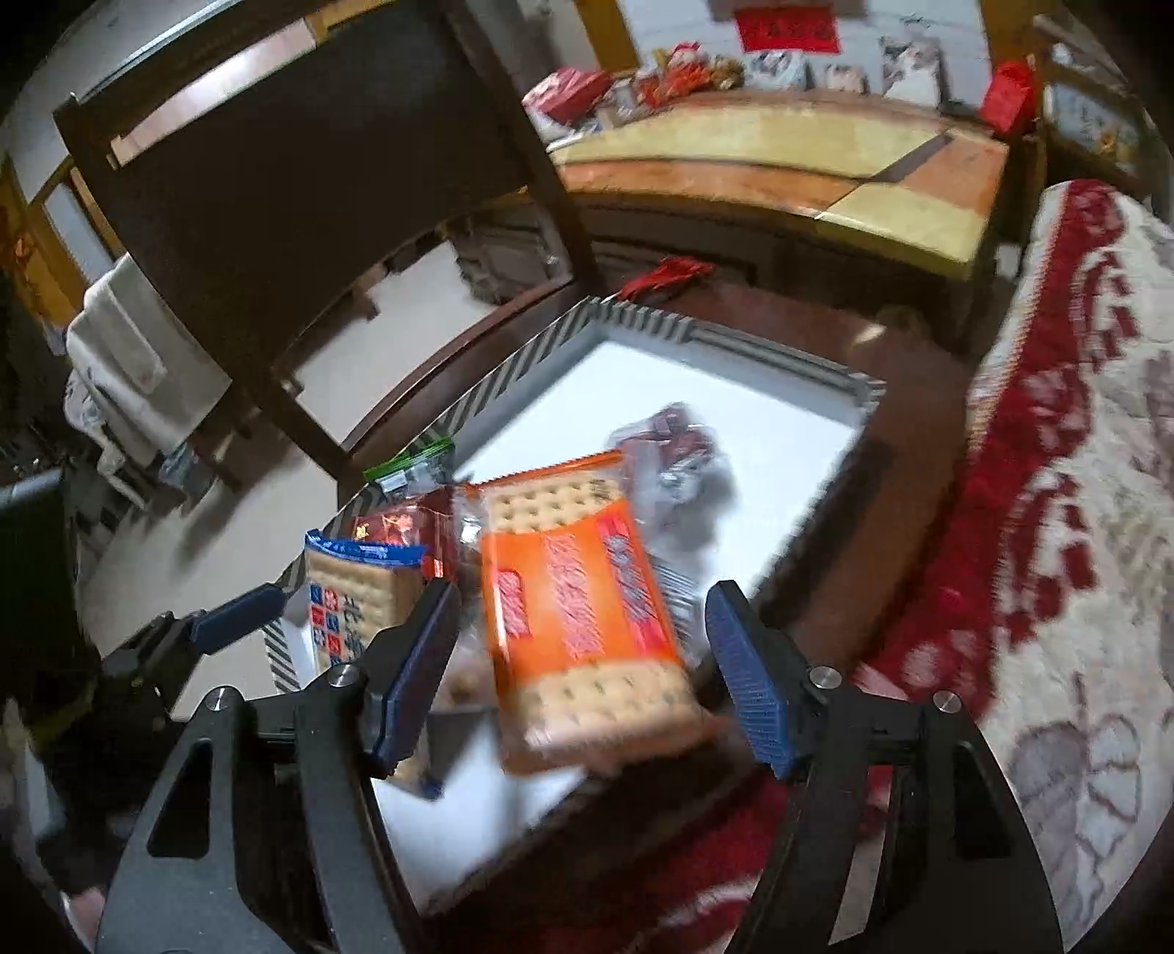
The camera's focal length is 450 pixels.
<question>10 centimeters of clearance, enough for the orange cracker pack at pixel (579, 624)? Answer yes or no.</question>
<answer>Yes.</answer>
